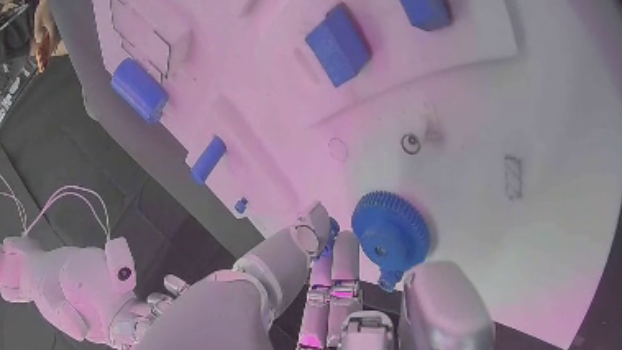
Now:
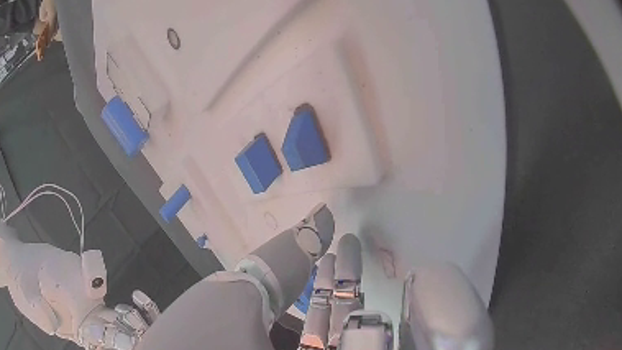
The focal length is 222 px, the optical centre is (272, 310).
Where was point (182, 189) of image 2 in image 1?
[215, 142]
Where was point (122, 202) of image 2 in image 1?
[147, 198]
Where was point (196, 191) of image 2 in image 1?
[232, 139]
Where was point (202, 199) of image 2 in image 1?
[241, 148]
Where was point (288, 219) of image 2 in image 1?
[366, 141]
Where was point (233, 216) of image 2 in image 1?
[284, 159]
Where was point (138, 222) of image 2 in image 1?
[166, 215]
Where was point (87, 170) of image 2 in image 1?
[108, 173]
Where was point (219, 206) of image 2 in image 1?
[264, 151]
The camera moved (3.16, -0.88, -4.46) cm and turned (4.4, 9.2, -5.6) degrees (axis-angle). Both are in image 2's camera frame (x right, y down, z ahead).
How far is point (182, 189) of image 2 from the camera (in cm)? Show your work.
Match in image 1: (215, 142)
Lens distortion: too large to triangulate
Depth by eye ≈ 22.5 cm
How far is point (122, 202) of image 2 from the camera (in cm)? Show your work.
Match in image 1: (147, 198)
Lens distortion: too large to triangulate
Depth by eye ≈ 99.2 cm
